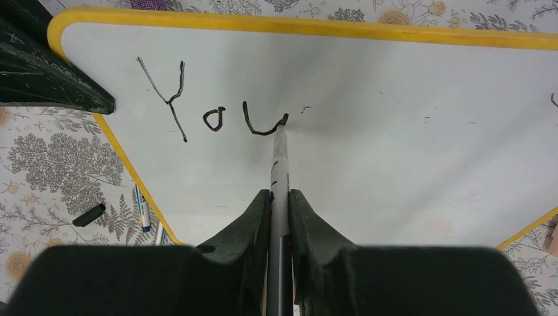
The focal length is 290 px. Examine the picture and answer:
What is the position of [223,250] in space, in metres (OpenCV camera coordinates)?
(-0.015, 0.023, 0.072)

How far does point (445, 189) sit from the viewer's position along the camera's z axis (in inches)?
8.53

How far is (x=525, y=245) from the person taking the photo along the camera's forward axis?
0.35 meters

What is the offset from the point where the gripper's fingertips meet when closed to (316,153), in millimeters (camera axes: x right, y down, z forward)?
(25, -23, 47)

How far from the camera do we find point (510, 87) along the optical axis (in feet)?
0.47

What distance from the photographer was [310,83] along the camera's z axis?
153mm

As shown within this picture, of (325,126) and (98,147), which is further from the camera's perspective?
(98,147)

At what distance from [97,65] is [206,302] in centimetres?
16.1

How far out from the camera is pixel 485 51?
0.430 ft

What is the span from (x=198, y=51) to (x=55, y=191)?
35.6 cm

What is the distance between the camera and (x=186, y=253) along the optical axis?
33 millimetres

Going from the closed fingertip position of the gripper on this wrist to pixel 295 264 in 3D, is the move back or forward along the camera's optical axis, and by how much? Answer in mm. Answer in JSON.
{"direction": "back", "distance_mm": 60}

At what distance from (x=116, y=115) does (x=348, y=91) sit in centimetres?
14.5

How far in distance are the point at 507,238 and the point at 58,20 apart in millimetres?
379

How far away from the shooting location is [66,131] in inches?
14.48

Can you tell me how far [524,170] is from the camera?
0.19 metres

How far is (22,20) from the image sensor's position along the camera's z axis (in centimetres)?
13.9

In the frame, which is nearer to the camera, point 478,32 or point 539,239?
point 478,32

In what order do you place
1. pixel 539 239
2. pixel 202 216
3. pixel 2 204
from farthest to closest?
pixel 2 204 → pixel 539 239 → pixel 202 216

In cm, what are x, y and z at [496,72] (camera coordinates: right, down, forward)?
(10.6, -4.4, 13.9)

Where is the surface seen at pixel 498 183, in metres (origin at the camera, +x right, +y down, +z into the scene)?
(0.158, 0.016, 0.205)

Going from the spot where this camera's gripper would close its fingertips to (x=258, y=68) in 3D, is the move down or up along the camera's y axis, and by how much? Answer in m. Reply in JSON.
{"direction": "up", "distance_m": 0.067}

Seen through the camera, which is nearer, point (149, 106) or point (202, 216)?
point (149, 106)

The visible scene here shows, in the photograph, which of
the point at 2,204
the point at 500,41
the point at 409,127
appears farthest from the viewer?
the point at 2,204

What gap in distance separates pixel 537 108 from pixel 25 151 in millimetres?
524

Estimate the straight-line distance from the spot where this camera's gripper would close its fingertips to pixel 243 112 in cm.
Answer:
5.8

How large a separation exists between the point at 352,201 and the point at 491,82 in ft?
0.43
